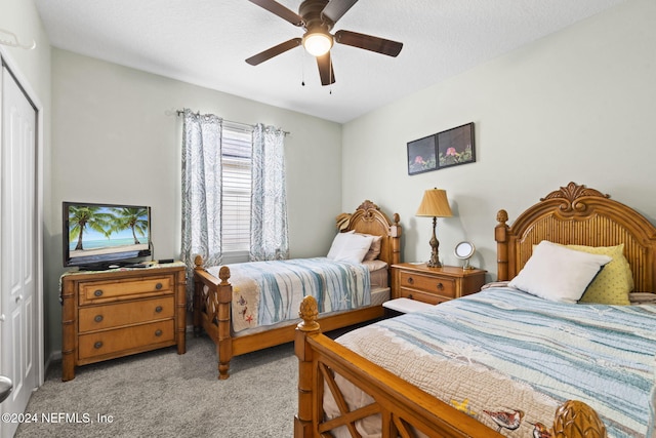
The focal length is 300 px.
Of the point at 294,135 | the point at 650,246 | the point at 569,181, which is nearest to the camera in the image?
the point at 650,246

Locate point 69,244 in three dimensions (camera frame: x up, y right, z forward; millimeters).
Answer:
(-204, -2063, 2389)

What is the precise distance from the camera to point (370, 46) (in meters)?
2.11

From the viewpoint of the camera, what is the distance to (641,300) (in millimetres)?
1791

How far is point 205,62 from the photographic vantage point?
9.50ft

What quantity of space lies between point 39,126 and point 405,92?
11.4 ft

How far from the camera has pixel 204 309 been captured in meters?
2.97

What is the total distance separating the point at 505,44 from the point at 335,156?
8.22 feet

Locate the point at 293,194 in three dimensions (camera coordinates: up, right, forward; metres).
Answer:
(0.34, -0.47, 4.12)

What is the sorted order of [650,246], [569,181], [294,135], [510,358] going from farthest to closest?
[294,135], [569,181], [650,246], [510,358]

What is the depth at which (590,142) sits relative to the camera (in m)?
2.24

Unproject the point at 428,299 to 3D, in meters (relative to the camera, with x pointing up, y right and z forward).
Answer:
(-0.75, 0.95, 2.83)

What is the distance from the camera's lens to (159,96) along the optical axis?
3.18m

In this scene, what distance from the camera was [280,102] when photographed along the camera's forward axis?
3.87m

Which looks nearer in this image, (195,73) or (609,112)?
(609,112)

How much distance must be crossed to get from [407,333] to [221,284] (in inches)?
62.4

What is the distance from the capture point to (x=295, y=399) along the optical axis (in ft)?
6.81

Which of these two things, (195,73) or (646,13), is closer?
(646,13)

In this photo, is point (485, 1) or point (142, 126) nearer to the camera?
point (485, 1)

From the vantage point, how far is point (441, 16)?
2.25m

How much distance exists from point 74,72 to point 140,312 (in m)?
2.28

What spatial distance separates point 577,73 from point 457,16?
1.03 metres

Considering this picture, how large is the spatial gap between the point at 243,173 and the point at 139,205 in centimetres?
118
